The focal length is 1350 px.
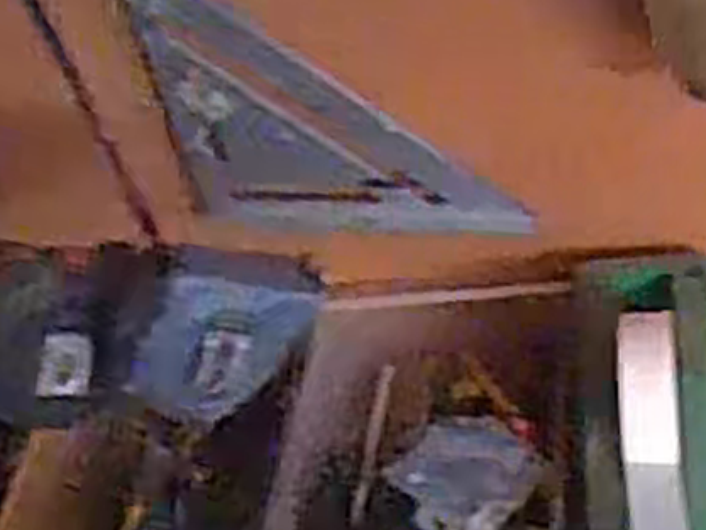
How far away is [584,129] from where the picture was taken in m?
0.686

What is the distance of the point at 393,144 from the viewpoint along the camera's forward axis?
702mm

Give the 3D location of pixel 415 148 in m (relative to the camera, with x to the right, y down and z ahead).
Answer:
(0.033, -0.060, 0.701)

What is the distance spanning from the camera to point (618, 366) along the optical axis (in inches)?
24.99

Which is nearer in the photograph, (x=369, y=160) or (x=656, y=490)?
(x=656, y=490)

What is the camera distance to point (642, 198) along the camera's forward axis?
0.695m

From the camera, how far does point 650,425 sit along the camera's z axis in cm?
62.5

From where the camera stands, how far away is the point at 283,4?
26.43 inches

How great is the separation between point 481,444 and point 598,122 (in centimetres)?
18.0

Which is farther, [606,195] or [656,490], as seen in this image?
[606,195]

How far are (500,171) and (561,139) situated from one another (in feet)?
0.118

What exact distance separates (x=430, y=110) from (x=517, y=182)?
5.8 cm

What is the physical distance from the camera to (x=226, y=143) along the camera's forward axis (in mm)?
731

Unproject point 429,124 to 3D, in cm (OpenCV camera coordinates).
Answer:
(3.9, -7.2, 69.4)

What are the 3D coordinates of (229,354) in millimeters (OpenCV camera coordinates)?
(-44, 32, 488)

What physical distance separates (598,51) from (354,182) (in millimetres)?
148

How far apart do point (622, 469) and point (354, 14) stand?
0.848 ft

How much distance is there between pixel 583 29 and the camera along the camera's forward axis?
668 millimetres

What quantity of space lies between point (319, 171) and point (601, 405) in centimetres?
19.8

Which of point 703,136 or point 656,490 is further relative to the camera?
point 703,136

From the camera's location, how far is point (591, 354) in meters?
0.683
